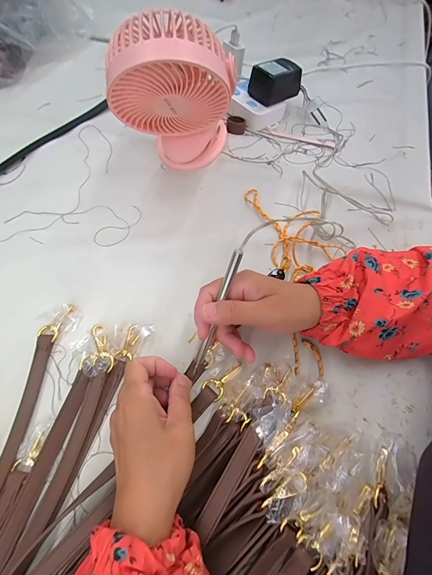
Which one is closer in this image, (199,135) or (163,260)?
(163,260)

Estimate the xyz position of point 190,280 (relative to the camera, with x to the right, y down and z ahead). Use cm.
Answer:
(-3.2, -0.9, 37.2)

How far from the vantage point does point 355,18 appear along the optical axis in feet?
2.11

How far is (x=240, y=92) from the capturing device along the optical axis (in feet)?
1.57

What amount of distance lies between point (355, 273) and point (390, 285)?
3.4 cm

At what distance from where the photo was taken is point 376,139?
47.6 cm

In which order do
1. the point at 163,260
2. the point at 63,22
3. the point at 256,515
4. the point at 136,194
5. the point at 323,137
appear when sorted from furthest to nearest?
1. the point at 63,22
2. the point at 323,137
3. the point at 136,194
4. the point at 163,260
5. the point at 256,515

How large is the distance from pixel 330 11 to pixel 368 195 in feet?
1.77

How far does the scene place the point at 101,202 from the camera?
413 mm

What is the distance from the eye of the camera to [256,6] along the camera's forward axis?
66.9 centimetres

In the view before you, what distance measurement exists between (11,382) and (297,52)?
0.76 metres

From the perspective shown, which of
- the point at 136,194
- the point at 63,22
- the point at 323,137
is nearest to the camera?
the point at 136,194

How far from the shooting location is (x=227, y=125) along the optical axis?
47.0 cm

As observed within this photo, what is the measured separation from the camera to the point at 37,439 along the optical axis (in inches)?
10.79

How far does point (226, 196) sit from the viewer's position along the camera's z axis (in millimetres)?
423

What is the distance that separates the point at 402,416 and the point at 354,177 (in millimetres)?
325

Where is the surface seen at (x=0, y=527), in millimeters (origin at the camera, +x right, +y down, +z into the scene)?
(-178, 199, 243)

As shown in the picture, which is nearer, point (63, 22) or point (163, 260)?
point (163, 260)

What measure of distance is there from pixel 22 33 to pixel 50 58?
49 millimetres

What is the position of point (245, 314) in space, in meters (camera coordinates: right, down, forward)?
(0.026, 0.024, 0.262)

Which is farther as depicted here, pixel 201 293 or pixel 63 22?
pixel 63 22

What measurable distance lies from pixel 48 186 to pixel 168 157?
0.582 feet

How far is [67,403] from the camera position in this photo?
0.946ft
